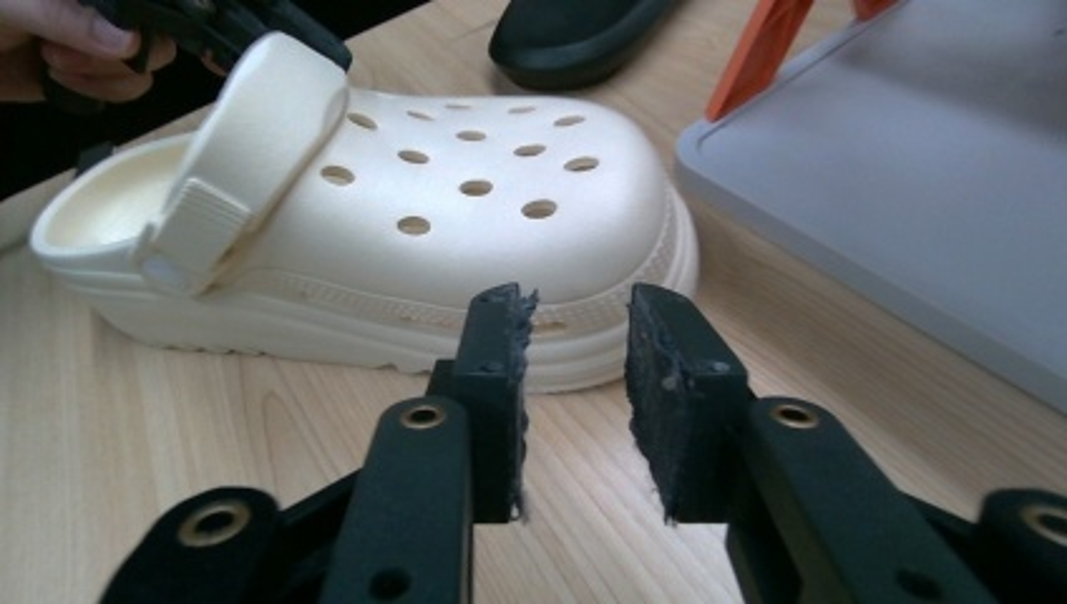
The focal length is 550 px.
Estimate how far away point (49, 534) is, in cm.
19.1
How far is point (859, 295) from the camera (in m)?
0.189
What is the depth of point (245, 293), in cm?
18.3
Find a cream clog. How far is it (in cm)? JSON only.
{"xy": [298, 232], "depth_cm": 16.1}
